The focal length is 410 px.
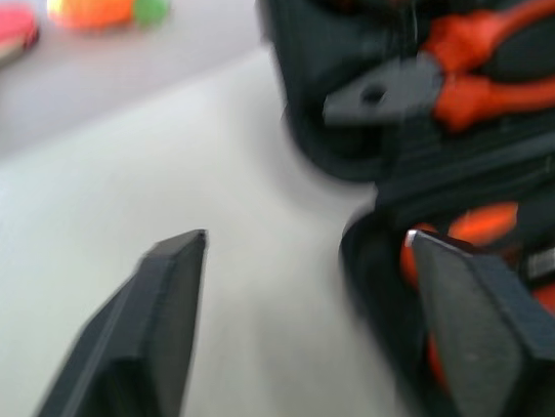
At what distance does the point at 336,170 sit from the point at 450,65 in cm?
6.2

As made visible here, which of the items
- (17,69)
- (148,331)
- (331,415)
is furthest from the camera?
(17,69)

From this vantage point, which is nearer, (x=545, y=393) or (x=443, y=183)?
(x=545, y=393)

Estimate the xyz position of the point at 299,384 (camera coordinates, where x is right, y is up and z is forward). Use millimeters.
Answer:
(7, -55, 124)

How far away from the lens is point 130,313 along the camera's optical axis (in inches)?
2.62

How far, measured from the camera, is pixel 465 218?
0.515ft

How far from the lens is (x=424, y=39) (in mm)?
165

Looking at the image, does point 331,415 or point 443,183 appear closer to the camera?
point 331,415

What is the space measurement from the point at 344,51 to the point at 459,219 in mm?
81

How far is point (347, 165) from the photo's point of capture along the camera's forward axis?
0.548ft

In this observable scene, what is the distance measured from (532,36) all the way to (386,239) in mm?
102

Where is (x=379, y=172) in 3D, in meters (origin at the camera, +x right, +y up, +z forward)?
(0.041, 0.015, 0.165)

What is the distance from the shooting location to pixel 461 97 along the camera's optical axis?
0.16 meters

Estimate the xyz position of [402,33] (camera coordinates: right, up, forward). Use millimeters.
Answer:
(51, 71, 165)

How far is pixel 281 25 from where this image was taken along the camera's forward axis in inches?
6.21

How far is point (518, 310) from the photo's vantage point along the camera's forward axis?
0.214ft

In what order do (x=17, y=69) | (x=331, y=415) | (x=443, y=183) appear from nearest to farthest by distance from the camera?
(x=331, y=415)
(x=443, y=183)
(x=17, y=69)

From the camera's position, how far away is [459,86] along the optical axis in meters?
0.17

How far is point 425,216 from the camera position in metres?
0.16

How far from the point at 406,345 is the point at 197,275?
0.07 metres

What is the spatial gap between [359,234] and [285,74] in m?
0.07

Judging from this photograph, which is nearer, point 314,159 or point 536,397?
point 536,397

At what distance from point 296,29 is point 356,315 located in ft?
0.36
